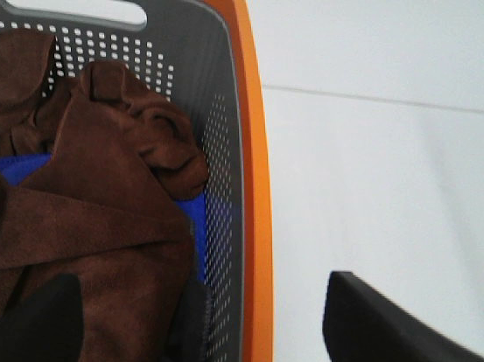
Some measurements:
Input: what sideways move puts the gripper in line with the dark brown towel near (73, 219), in cm? Roughly is fine.
Output: 8 centimetres left, roughly.
